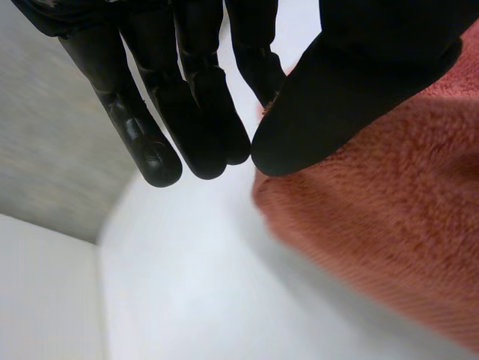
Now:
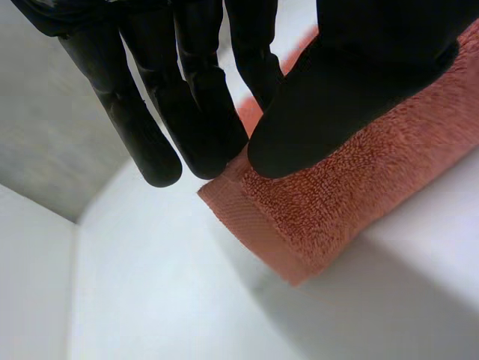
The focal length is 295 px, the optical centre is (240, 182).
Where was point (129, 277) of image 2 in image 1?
[230, 322]
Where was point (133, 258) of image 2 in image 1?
[225, 297]
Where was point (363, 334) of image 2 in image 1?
out of view
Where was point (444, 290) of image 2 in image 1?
out of view
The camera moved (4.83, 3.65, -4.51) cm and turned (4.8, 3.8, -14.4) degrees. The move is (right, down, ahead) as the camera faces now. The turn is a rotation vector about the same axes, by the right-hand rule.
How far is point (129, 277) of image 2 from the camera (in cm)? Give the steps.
In image 1: (230, 322)
Lens distortion: small
Corrected for the turn = (230, 322) rotated by (-4.8, -3.8, 14.4) degrees = (170, 345)
Disparity in y = 345 - 277 = 68 px
Pixels from centre = 345 - 182 = 163 px
Depth = (focal length * move down - pixels from centre * move ahead) / disparity = (295 * 3.65 - 163 * (-4.51)) / 68 = (1076.75 - (-735.13)) / 68 = 1811.88 / 68 = 26.6 cm
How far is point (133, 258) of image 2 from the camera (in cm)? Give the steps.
In image 1: (225, 297)
Lens distortion: small
Corrected for the turn = (225, 297) rotated by (-4.8, -3.8, 14.4) degrees = (172, 317)
Disparity in y = 317 - 258 = 59 px
Pixels from centre = 317 - 182 = 135 px
Depth = (focal length * move down - pixels from centre * move ahead) / disparity = (295 * 3.65 - 135 * (-4.51)) / 59 = (1076.75 - (-608.85)) / 59 = 1685.6 / 59 = 28.6 cm
